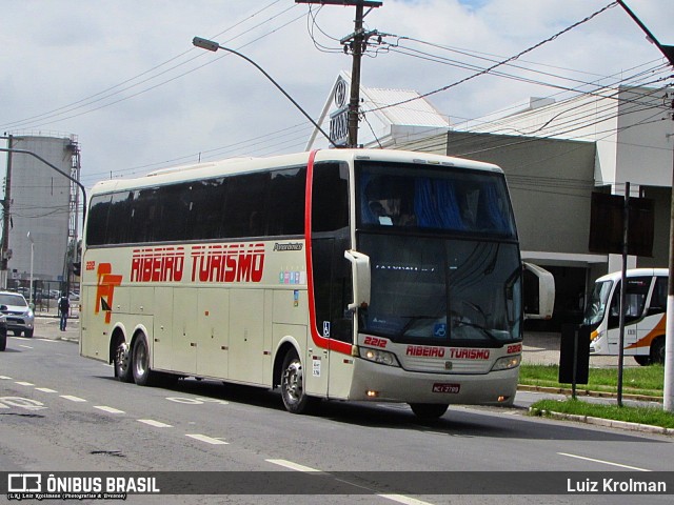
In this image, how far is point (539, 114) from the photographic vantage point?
5119 cm

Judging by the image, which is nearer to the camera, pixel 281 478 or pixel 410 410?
pixel 281 478

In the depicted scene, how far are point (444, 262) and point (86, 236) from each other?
12.0 m

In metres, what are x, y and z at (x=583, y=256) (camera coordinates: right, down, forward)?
(10.52, 0.16, 47.66)

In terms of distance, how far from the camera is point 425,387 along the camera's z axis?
50.3ft

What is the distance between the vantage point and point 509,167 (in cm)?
4666

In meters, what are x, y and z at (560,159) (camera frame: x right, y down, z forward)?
(9.53, -3.97, 47.66)

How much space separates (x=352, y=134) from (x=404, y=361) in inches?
558

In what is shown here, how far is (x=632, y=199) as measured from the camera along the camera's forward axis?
18.9 meters

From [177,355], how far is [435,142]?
89.1 ft

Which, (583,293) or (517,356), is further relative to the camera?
(583,293)

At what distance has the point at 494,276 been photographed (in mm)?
15922

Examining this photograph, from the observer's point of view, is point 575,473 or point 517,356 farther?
point 517,356

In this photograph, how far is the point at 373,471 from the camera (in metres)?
10.6

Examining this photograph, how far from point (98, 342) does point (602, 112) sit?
29072mm

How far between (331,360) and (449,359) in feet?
5.47

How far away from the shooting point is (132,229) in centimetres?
2289

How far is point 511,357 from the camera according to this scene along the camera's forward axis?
16016 mm

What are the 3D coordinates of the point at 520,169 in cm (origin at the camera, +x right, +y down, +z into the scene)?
(770, -346, 4688)

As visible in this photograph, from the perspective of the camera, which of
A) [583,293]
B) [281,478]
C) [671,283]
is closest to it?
[281,478]

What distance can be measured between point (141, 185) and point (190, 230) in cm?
269

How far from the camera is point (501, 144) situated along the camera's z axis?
46.6 m

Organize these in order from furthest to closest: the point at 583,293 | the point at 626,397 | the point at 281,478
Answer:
1. the point at 583,293
2. the point at 626,397
3. the point at 281,478
